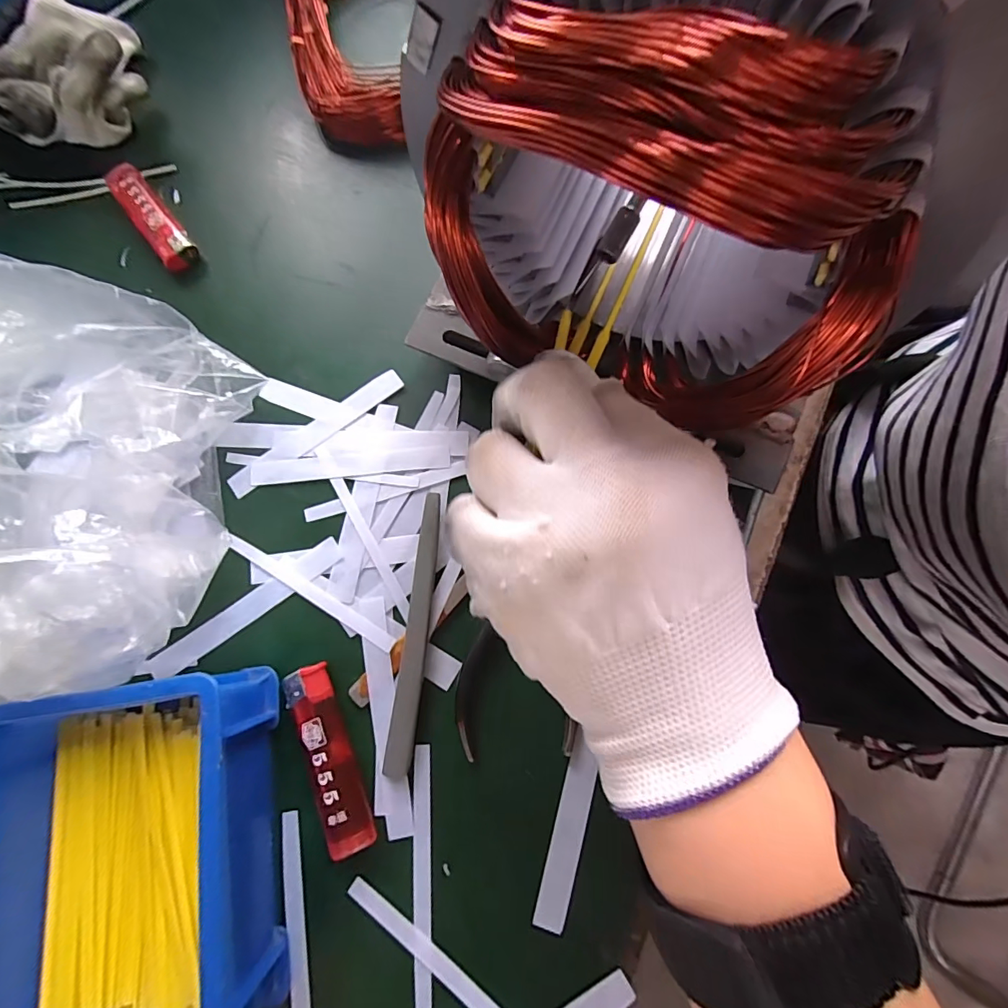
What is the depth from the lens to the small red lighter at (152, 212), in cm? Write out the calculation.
Edges: (114, 167), (190, 269)
Physical span across the view ~ 7.9 cm
Span in pixels = sqrt((190 - 114)**2 + (269 - 167)**2) = 127 px
Focal length ~ 470 px
Distance = focal length * physical span / span in pixels = 470 * 7.9 / 127 = 29.2 cm
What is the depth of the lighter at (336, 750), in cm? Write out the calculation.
Edges: (303, 667), (356, 853)
Physical span across the view ~ 9.0 cm
Span in pixels = sqrt((356 - 303)**2 + (853 - 667)**2) = 193 px
Distance = focal length * physical span / span in pixels = 470 * 9.0 / 193 = 21.9 cm
